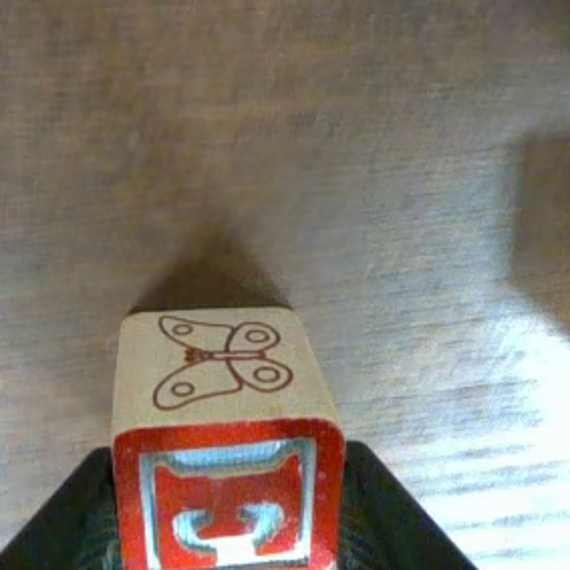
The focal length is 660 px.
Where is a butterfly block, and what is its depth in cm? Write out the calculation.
Location: (226, 436)
Edges: (113, 456), (343, 448)
Size in pixels = sqrt((343 - 113)**2 + (456 - 448)**2) = 230 px
True size ~ 3.0 cm
Distance = focal length * true size / size in pixels = 660 * 3.0 / 230 = 8.6 cm
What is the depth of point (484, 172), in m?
0.105
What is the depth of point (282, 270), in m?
0.108
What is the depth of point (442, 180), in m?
0.105
